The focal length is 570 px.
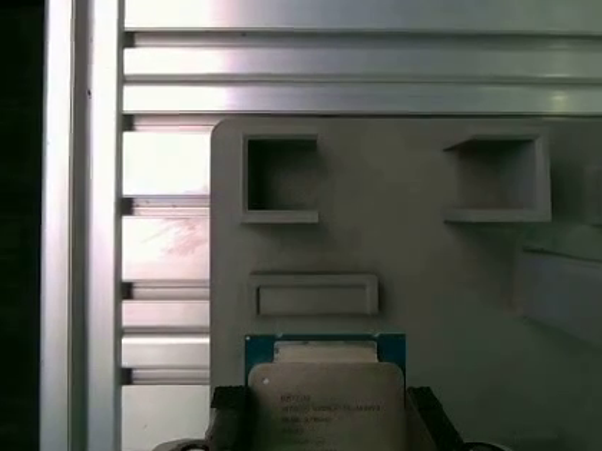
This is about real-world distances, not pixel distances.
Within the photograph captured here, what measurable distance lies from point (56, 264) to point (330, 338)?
0.157 meters

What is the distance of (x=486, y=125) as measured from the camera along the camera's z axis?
0.886 ft

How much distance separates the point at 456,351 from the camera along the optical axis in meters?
0.269

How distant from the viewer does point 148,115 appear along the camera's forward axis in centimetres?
26.8

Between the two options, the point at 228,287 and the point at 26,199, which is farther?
the point at 26,199

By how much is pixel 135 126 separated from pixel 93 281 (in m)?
0.076

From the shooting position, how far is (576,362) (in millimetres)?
272

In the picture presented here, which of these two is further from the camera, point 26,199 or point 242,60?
point 26,199

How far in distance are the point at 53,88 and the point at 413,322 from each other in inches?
7.93

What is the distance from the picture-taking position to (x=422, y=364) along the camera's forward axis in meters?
0.268

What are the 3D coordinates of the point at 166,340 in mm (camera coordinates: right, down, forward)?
(-63, 54, 270)

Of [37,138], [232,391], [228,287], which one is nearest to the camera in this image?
[232,391]

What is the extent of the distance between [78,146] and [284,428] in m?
0.175

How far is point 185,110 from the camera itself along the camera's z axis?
26.7cm

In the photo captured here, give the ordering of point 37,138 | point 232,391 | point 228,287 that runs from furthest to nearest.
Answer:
point 37,138 > point 228,287 > point 232,391

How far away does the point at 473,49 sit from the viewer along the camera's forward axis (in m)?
0.272

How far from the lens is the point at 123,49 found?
266mm

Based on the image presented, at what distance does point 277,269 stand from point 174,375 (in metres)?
0.070

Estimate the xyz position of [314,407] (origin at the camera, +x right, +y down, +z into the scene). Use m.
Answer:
(0.004, 0.048, 0.155)

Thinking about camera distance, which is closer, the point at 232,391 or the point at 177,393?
the point at 232,391

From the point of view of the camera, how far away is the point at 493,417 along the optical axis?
0.889 ft

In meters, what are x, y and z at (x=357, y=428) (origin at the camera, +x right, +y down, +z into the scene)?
(0.015, 0.054, 0.155)

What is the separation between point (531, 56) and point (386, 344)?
177 millimetres
